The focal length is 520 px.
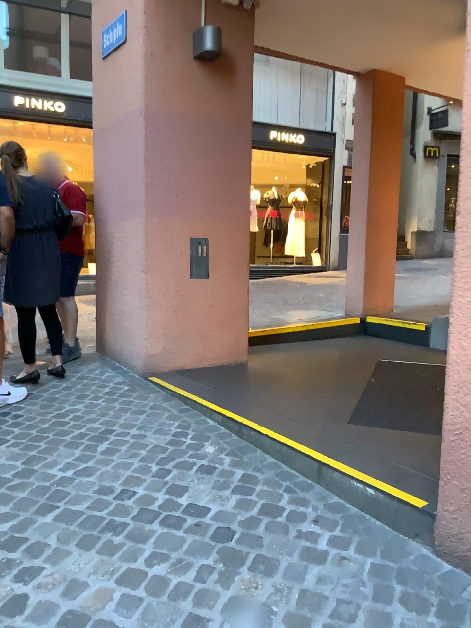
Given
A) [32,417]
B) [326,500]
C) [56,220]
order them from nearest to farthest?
1. [326,500]
2. [32,417]
3. [56,220]

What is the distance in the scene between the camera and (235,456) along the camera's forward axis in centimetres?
254

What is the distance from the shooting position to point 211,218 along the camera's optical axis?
3949 mm

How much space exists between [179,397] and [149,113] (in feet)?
6.33

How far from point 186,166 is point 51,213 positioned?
100cm

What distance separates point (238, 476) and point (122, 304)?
6.40ft

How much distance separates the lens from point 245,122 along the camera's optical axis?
158 inches

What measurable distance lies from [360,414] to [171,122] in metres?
2.35

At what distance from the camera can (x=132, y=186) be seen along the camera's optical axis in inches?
145

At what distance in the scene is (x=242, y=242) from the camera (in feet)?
13.5

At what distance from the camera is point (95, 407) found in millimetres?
3182

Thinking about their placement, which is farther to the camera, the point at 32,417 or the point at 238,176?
the point at 238,176

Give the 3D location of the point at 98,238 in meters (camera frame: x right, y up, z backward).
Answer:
(-1.15, 0.58, -4.41)

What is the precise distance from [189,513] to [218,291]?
219cm

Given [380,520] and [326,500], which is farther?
[326,500]

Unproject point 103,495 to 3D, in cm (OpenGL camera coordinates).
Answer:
(-55, -79, -220)

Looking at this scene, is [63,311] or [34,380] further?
[63,311]

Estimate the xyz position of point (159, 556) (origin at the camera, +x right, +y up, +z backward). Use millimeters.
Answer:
(-261, -868, -1822)

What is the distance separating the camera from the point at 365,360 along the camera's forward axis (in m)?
4.31

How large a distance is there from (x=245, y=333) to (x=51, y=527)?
101 inches

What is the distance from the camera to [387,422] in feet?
9.11

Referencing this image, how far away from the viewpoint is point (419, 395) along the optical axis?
330 cm

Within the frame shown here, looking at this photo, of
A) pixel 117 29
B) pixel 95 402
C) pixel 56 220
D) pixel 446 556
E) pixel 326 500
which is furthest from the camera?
pixel 117 29
